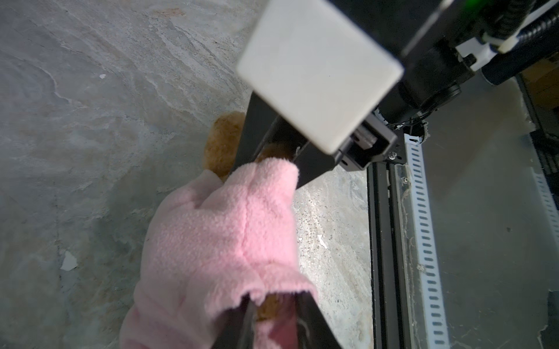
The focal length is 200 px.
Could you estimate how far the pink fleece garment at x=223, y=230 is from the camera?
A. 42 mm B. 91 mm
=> B.
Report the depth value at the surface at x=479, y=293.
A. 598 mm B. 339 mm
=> B.
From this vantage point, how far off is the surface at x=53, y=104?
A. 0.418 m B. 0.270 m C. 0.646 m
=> B.
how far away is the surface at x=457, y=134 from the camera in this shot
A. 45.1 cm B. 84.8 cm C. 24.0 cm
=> A.
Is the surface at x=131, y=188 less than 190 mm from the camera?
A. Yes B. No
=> B.
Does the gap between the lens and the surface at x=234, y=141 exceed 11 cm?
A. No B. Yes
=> B.
